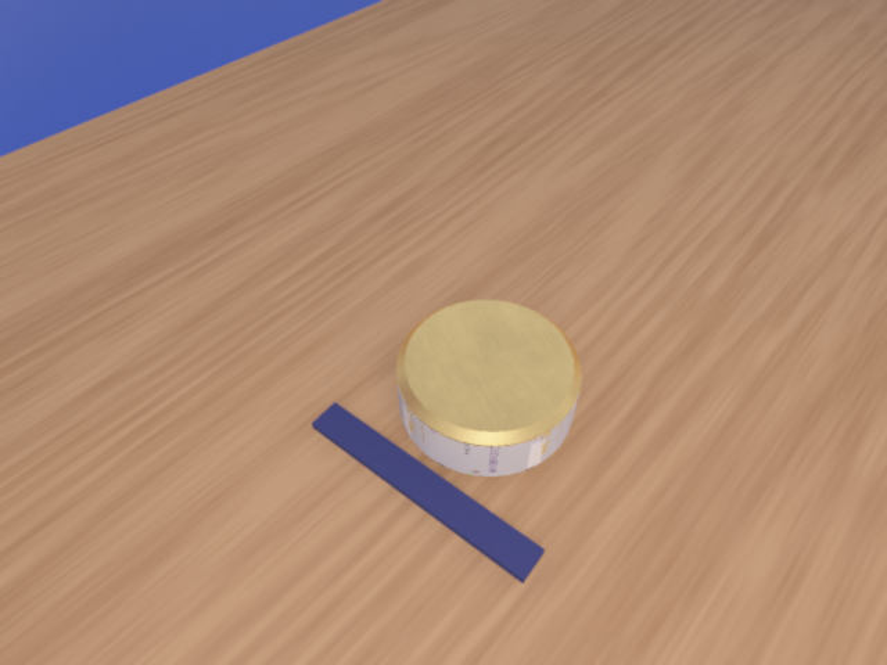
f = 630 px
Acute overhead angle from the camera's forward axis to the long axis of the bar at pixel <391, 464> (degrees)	52
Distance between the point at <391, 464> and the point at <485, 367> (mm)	61
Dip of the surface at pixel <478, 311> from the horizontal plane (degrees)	0
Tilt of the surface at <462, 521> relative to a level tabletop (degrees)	1
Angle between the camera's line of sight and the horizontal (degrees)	48
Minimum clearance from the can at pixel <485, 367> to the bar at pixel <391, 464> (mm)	4
